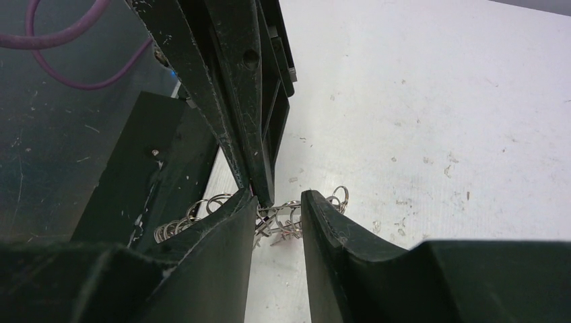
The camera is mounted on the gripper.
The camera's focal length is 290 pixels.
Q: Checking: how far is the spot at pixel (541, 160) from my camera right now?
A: 41.9 centimeters.
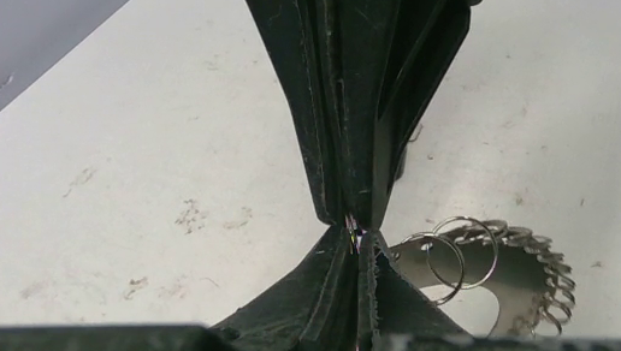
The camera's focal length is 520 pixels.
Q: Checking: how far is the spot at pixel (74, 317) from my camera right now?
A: 41.5 centimeters.
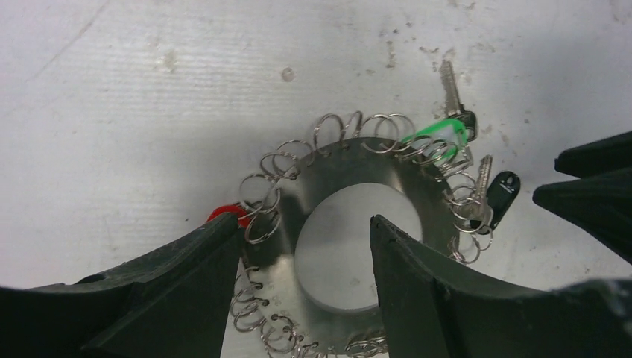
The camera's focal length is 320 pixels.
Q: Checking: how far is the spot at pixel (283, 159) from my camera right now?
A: 18.0 centimeters.
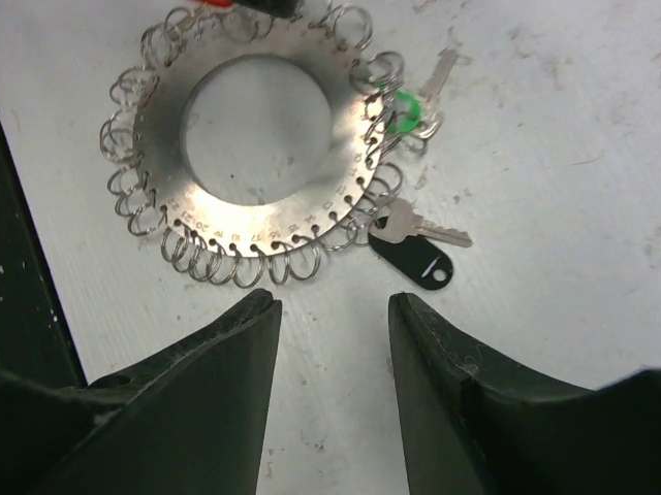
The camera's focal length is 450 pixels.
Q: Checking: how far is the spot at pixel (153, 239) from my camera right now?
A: 25.1 centimeters.
